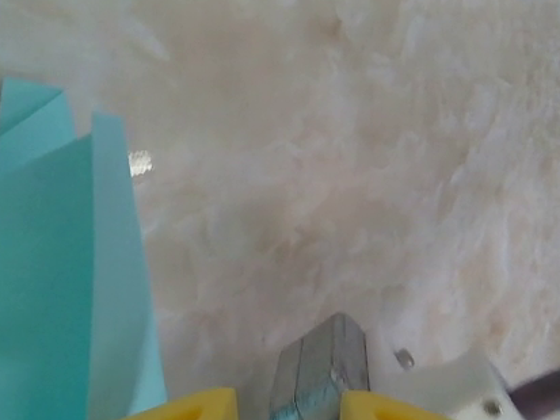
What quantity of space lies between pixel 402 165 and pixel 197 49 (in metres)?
0.12

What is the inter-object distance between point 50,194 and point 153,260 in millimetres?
36

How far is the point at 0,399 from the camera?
0.13 m

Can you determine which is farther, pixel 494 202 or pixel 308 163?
pixel 494 202

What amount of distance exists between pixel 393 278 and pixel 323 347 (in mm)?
119

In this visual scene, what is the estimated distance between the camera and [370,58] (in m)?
0.23

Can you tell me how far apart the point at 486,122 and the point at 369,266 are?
0.441 feet

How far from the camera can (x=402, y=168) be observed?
249 mm

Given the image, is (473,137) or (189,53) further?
(473,137)

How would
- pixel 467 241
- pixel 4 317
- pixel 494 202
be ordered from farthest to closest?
pixel 494 202 > pixel 467 241 > pixel 4 317

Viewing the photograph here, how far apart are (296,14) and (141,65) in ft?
0.23

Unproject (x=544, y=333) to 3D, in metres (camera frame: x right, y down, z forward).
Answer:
(0.193, 0.090, 0.383)

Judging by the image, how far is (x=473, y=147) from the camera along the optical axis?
0.986 ft

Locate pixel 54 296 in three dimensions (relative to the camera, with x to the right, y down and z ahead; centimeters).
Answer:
(-5.8, 2.2, 13.8)

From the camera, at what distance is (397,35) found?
245 millimetres

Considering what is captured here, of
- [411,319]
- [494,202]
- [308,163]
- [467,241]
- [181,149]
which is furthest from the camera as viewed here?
[494,202]

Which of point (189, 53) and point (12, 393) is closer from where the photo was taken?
point (12, 393)

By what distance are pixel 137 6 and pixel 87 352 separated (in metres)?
0.10

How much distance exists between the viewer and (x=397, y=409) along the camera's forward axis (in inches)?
3.16

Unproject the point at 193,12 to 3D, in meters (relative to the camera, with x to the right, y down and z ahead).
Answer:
(-0.027, -0.061, 0.167)

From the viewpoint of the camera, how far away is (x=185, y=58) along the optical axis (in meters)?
0.17

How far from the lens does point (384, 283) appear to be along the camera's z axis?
24.1cm

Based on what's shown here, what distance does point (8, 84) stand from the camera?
0.13 m
